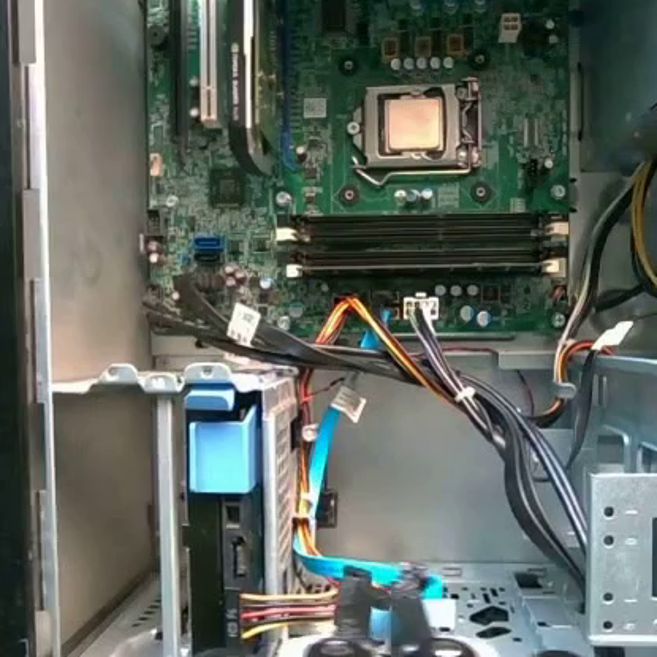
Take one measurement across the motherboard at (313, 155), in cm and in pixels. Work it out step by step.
Physical span ≈ 24.0 cm
Edges: (151, 155), (567, 155)
Apparent span = 567 - 151 = 416 px
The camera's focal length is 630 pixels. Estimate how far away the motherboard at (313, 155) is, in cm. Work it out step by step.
Distance = focal length * physical span / apparent span = 630 * 24.0 / 416 = 36.3 cm
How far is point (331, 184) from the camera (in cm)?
36.4
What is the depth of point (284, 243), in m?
0.358
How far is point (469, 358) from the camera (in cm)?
37.6
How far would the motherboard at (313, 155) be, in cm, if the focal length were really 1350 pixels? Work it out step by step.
Distance = focal length * physical span / apparent span = 1350 * 24.0 / 416 = 77.9 cm
